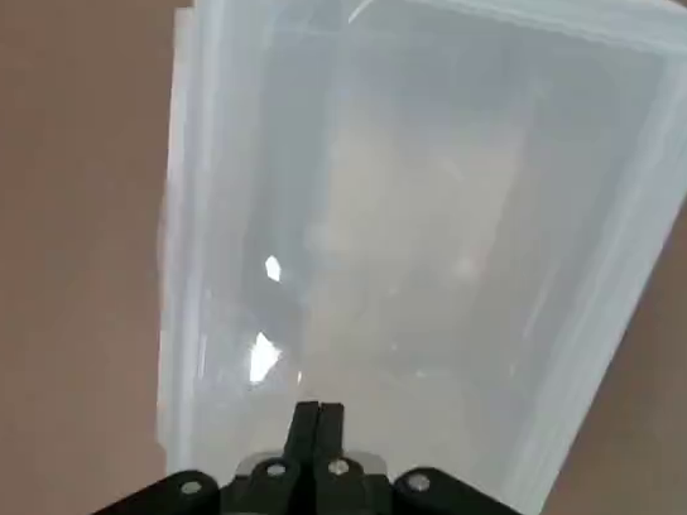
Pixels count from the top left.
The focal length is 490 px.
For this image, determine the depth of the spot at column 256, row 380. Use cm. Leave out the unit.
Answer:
31.8
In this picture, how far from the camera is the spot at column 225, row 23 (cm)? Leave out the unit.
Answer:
21.8
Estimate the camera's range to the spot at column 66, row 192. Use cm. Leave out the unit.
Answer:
28.0
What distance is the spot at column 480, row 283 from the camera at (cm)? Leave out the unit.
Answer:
29.0
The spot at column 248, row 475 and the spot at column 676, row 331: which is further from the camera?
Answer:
spot at column 676, row 331
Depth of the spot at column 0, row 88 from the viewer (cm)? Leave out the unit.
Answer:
26.0
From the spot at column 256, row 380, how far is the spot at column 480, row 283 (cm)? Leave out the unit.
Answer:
15.4
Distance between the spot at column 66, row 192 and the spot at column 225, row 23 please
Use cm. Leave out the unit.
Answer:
14.0
